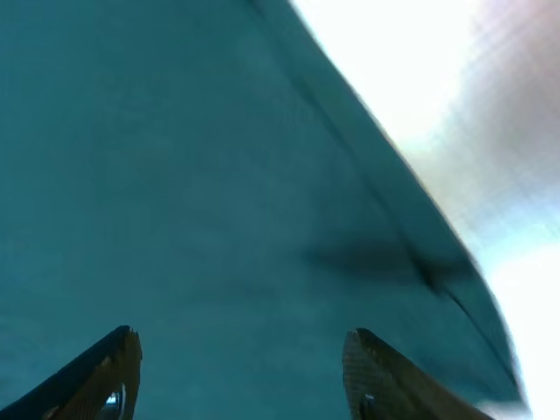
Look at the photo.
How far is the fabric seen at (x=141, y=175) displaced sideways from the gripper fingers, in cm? 5.7 centimetres to the left
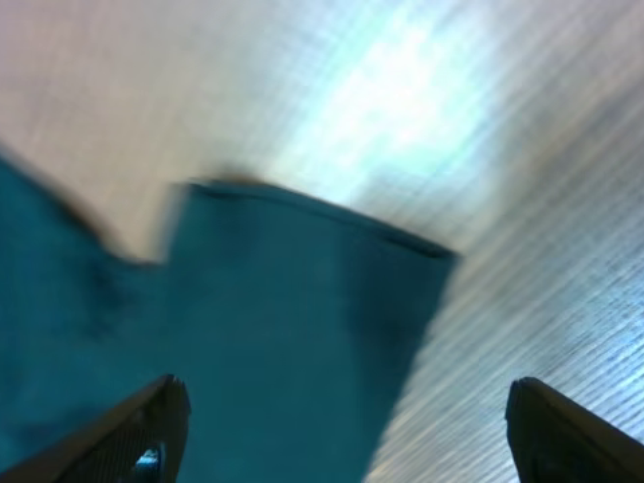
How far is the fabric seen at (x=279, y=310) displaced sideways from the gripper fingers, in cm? 2.7 centimetres to the left
